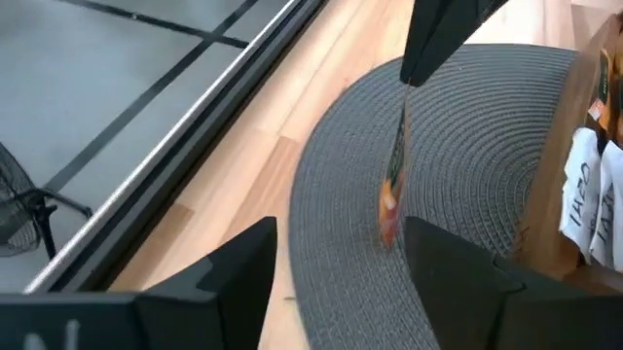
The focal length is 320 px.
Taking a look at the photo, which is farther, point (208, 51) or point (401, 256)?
point (208, 51)

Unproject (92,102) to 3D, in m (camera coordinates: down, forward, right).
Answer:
(-0.350, 1.452, -1.029)

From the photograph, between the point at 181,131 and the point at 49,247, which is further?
the point at 49,247

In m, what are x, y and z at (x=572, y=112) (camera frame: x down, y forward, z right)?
(-0.039, 0.185, 0.154)

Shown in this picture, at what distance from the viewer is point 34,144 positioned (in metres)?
1.306

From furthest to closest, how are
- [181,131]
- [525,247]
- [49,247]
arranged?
[49,247] > [181,131] > [525,247]

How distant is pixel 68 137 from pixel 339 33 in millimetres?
1480

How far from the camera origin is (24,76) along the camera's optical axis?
1.550 meters

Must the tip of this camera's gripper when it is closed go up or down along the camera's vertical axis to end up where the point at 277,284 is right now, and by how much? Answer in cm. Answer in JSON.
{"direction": "down", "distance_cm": 3.8}

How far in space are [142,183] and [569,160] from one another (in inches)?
8.71

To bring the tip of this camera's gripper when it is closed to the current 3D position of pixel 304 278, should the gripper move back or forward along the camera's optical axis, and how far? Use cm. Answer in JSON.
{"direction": "forward", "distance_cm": 5.8}

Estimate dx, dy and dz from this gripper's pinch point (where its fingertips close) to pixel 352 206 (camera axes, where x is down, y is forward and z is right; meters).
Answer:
(-0.001, 0.084, 0.014)

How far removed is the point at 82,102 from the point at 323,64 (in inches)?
63.74

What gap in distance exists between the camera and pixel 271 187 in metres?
0.203

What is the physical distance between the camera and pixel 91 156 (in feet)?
4.187

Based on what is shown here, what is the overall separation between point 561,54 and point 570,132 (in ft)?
0.541

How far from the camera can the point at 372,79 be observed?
10.30 inches

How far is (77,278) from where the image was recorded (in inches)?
6.05

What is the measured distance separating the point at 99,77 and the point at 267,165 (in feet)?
5.780

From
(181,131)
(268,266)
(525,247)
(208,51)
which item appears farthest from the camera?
(208,51)

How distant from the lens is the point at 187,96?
1.477 meters

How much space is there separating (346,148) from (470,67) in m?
0.146

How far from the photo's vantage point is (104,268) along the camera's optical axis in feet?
0.532

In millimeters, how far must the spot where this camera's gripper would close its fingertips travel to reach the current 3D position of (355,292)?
69

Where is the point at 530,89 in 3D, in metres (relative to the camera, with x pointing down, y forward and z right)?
(-0.072, 0.256, 0.177)

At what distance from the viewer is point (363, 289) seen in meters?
0.165

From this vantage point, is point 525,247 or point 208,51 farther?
point 208,51
